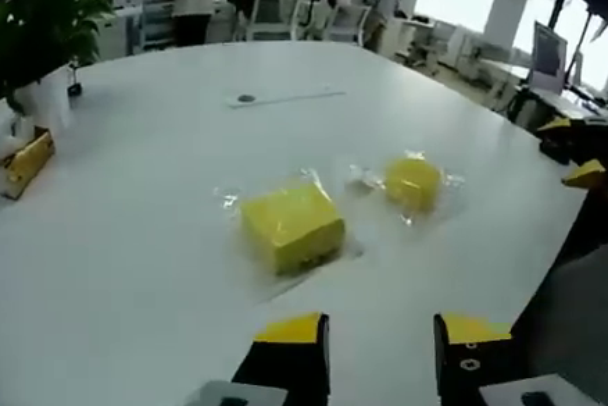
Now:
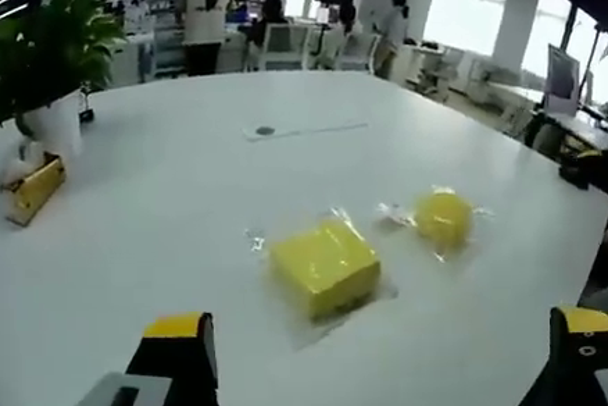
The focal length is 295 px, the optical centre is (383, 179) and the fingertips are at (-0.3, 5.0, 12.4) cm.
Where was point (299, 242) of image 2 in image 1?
[268, 200]
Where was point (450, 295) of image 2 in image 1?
[415, 255]
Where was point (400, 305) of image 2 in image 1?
[365, 263]
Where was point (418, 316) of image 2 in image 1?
[381, 274]
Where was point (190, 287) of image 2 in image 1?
[166, 249]
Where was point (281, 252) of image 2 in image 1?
[250, 210]
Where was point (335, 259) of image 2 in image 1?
[301, 216]
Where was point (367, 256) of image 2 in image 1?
[330, 214]
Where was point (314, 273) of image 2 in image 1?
[280, 229]
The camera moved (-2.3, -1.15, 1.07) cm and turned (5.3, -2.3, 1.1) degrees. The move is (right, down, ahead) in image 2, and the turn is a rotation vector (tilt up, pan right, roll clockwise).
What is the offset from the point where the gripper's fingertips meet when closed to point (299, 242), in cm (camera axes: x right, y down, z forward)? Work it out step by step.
In image 1: (268, 200)
Lens distortion: too large to triangulate
Depth by eye ≈ 27.0 cm
Right of the camera ≈ -8.1 cm
Down from the camera ≈ 6.0 cm
Offset = (right, down, depth) − fingertips = (-8.1, 6.0, 27.0) − (-0.3, 5.0, 12.4) = (-7.8, 1.0, 14.6) cm
Between the fingers? no
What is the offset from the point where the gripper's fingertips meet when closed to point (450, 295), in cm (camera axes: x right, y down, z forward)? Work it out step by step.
In image 1: (415, 255)
Lens distortion: too large to triangulate
Depth by eye ≈ 29.9 cm
Right of the camera ≈ 7.3 cm
Down from the camera ≈ 12.7 cm
Offset = (right, down, depth) − fingertips = (7.3, 12.7, 29.9) − (-0.3, 5.0, 12.4) = (7.6, 7.7, 17.5) cm
Between the fingers? no
